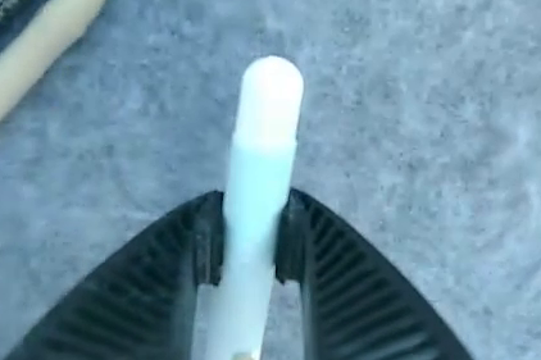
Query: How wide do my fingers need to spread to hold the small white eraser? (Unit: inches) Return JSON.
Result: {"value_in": 0.5}
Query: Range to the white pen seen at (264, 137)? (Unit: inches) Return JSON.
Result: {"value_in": 4.5}
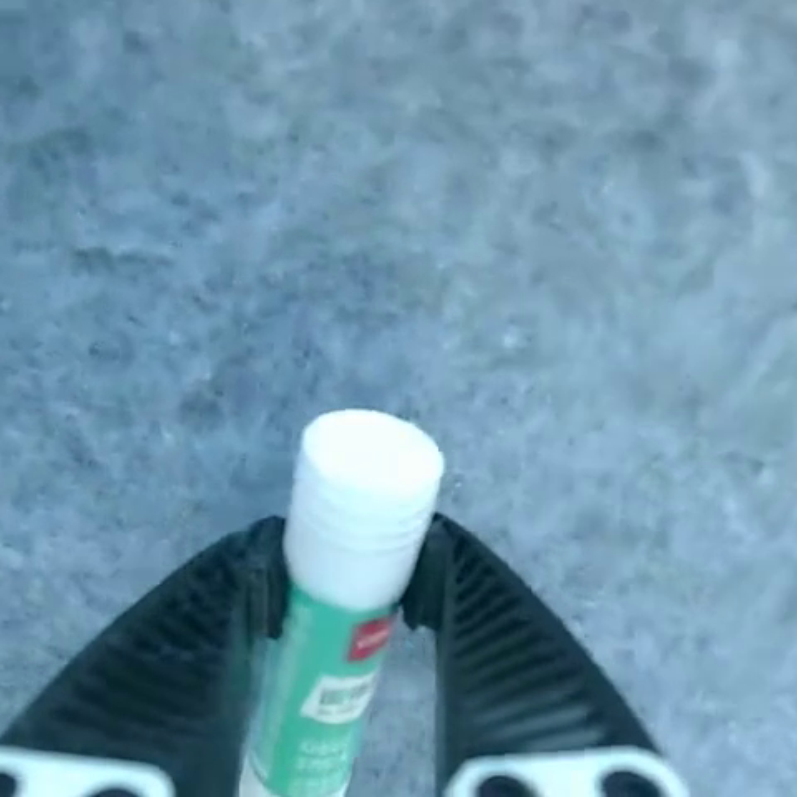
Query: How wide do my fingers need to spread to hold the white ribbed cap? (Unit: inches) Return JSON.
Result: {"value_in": 0.8}
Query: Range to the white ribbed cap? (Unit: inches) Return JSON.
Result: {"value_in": 4.2}
